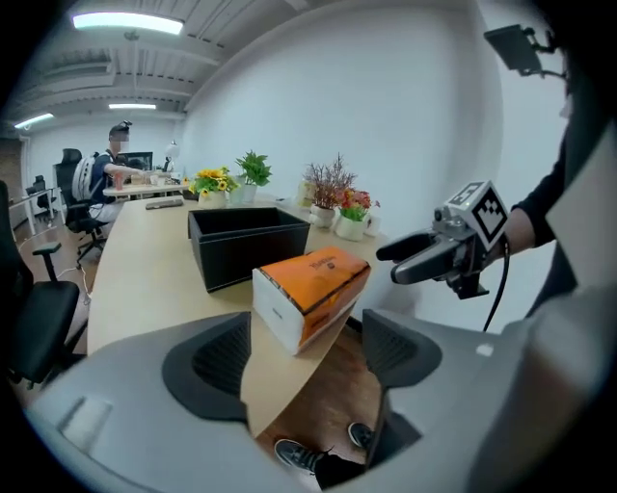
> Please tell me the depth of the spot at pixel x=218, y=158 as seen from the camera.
1757 millimetres
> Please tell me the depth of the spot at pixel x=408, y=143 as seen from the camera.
609 millimetres
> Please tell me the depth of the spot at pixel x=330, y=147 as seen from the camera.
868 millimetres
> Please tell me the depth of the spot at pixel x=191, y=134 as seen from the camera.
2369 millimetres
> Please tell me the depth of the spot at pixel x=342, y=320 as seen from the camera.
206 millimetres
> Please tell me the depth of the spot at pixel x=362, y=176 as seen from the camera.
809 millimetres
